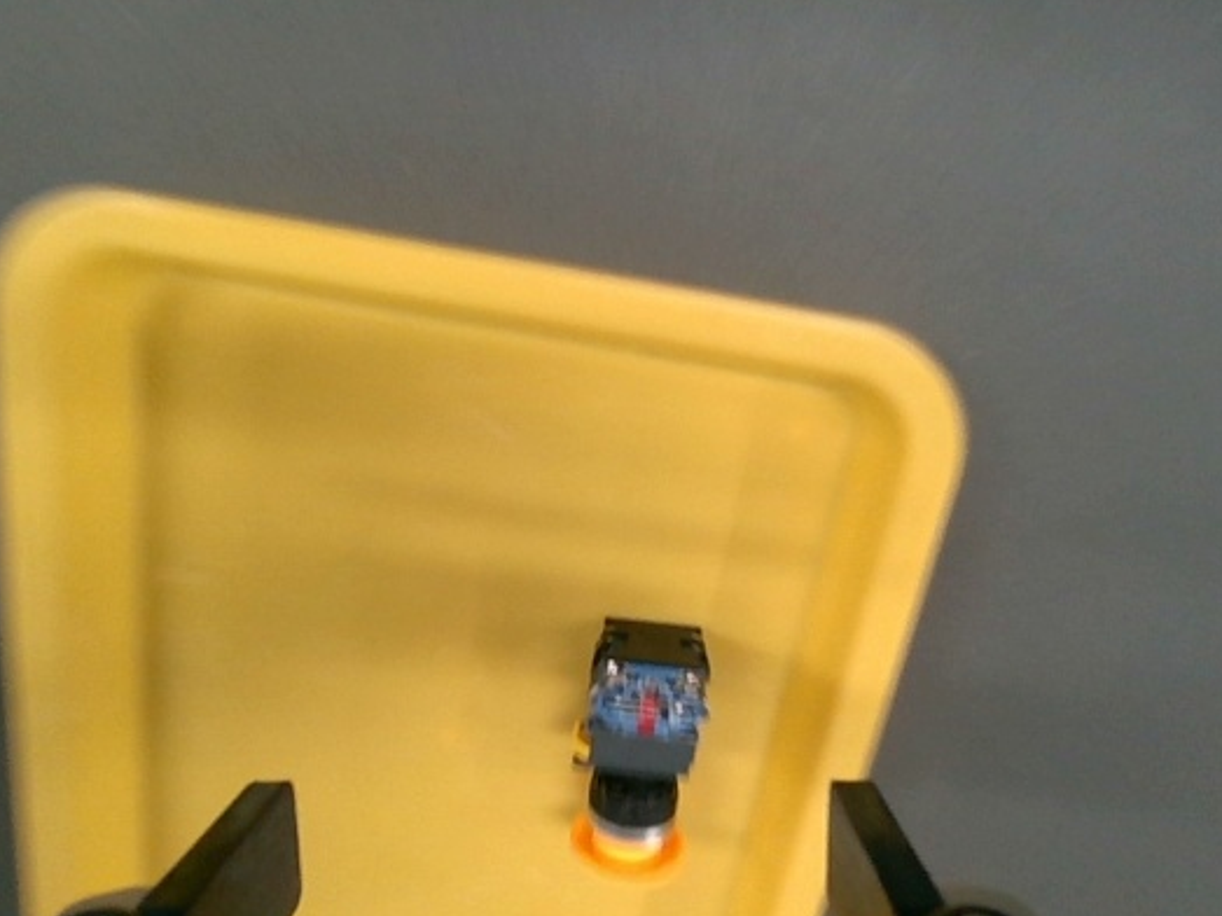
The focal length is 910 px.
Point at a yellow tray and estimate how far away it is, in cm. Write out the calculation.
Location: (335, 484)
Endpoints: (0, 587), (875, 740)
Size in the image = sqrt((875 - 0)**2 + (740 - 587)**2) = 888 px
Physical size ~ 26.8 cm
Depth = focal length * physical size / size in the image = 910 * 26.8 / 888 = 27.5 cm
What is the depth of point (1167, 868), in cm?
31.9
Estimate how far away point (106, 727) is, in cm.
29.9
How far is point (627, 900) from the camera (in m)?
0.33
